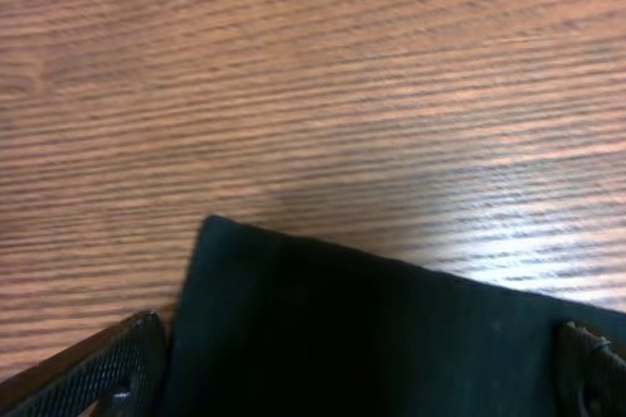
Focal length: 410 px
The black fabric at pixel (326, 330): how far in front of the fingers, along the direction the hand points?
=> about 0.8 centimetres
